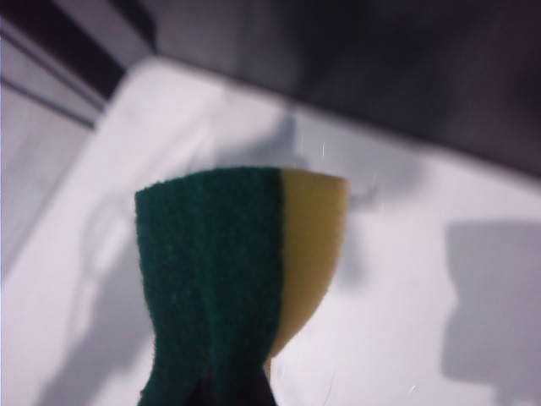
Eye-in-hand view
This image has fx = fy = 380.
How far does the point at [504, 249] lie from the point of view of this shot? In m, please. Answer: 0.305 meters
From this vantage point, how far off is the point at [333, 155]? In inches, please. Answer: 14.6 inches
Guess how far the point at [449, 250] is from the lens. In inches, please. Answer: 12.5 inches
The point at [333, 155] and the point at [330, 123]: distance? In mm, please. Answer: 36 millimeters
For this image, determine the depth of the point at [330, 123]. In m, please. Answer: 0.384 meters
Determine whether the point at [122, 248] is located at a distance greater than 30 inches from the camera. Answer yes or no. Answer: no
